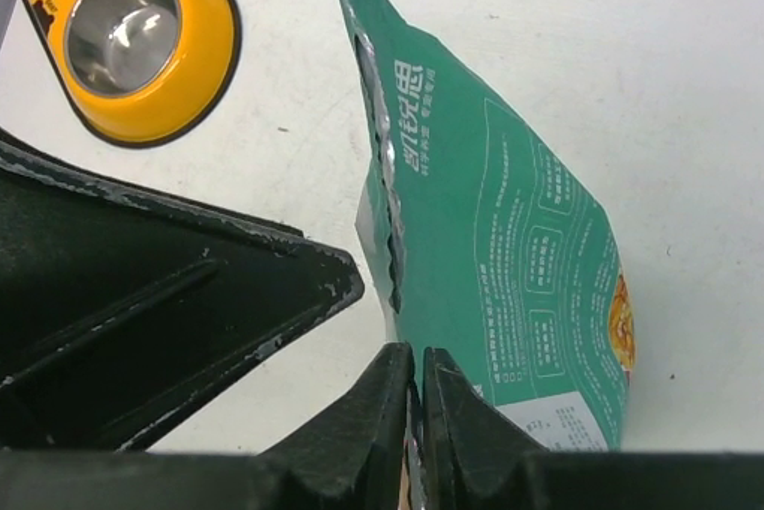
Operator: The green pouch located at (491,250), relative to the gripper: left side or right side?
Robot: Right
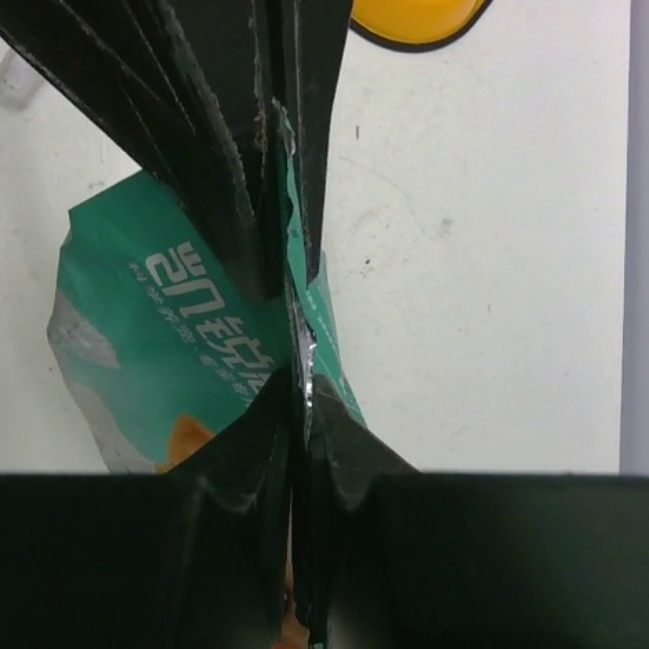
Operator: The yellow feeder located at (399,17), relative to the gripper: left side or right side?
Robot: Right
